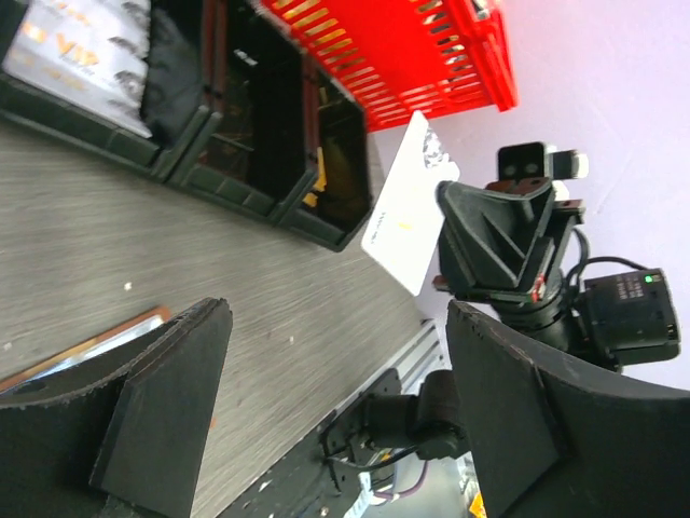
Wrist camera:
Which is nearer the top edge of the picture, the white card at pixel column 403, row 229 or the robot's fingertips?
The white card at pixel column 403, row 229 is nearer the top of the picture than the robot's fingertips.
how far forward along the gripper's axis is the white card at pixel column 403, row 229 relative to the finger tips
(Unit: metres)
About 0.067 meters.
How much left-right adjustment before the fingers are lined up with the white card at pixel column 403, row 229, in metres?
About 0.033 meters right, I think.
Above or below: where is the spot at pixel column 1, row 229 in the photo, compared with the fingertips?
The spot at pixel column 1, row 229 appears above the fingertips in the photo.
